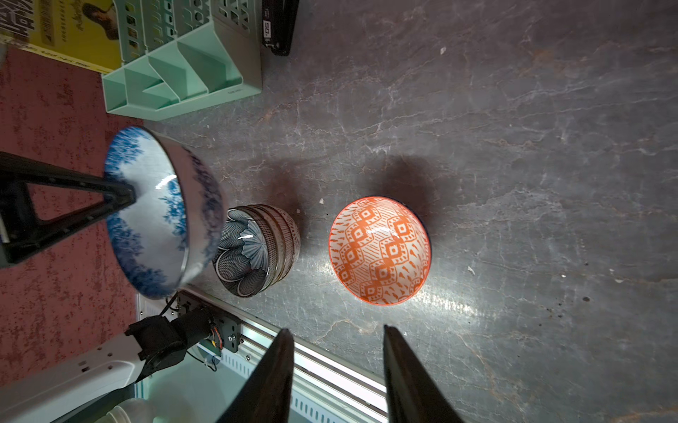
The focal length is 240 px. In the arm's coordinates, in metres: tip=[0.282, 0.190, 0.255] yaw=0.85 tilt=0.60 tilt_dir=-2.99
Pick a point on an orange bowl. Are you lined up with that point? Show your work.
Orange bowl: pixel (380, 245)
Going straight down, the gripper lands at: (417, 239)
Error right in the image ≈ -0.049 m
Error up in the image ≈ -0.017 m
Image right, in the arm's axes = (cos(yaw), sin(yaw)) = (cos(0.85), sin(0.85)) = (0.660, 0.751)
Image up, in the arm's axes = (-sin(yaw), cos(yaw)) = (-0.751, 0.660)
Move = error right × image right + error up × image up = -0.049 × (0.660, 0.751) + (-0.017) × (-0.751, 0.660) = (-0.020, -0.048) m
Target = tip + move = (0.282, 0.190) + (-0.020, -0.048) = (0.262, 0.142) m
Distance to move = √((-0.020)² + (-0.048)²) = 0.052 m
Lined up (within 0.02 m)? 0.052 ≥ 0.02, so no
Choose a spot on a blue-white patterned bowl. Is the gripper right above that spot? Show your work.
Blue-white patterned bowl: pixel (166, 232)
Going straight down, the gripper lands at: (417, 239)
Error right in the image ≈ -0.195 m
Error up in the image ≈ 0.015 m
Image right, in the arm's axes = (cos(yaw), sin(yaw)) = (cos(0.85), sin(0.85)) = (0.660, 0.751)
Image up, in the arm's axes = (-sin(yaw), cos(yaw)) = (-0.751, 0.660)
Move = error right × image right + error up × image up = -0.195 × (0.660, 0.751) + 0.015 × (-0.751, 0.660) = (-0.140, -0.137) m
Target = tip + move = (0.282, 0.190) + (-0.140, -0.137) = (0.142, 0.053) m
Distance to move = √((-0.140)² + (-0.137)²) = 0.196 m
Lined up (within 0.02 m)? 0.196 ≥ 0.02, so no
